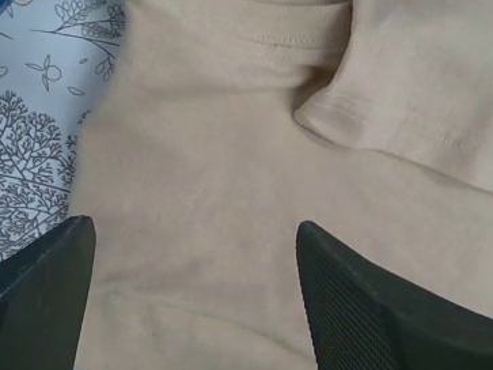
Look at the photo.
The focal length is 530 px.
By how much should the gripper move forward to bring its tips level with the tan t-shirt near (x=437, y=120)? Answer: 8.6cm.
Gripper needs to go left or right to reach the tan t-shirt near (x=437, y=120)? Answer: Right.
